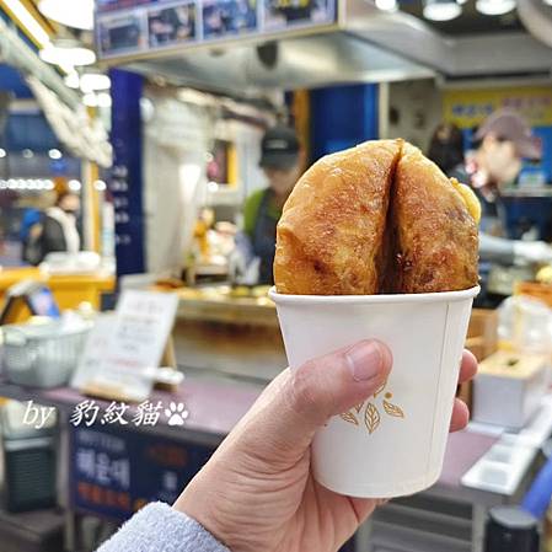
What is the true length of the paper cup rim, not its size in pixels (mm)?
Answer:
71
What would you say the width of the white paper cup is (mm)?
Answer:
71
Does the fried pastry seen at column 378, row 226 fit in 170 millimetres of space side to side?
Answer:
Yes.
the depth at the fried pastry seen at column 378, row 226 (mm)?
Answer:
338
